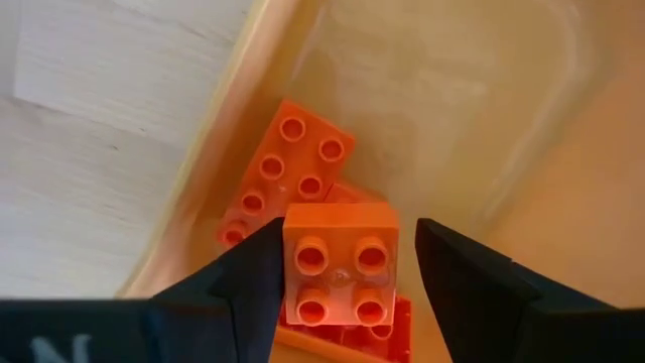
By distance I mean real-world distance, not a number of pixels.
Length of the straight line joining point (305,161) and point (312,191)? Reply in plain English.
Somewhere around 0.5 inches.
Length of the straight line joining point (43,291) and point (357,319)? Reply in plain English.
Somewhere around 6.6 inches.
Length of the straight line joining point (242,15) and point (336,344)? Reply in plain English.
Somewhere around 5.6 inches.
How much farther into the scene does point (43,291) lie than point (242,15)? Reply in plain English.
About 1.1 inches further away.
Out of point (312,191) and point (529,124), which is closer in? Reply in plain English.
Point (312,191) is closest.
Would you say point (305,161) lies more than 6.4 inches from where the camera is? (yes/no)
No.
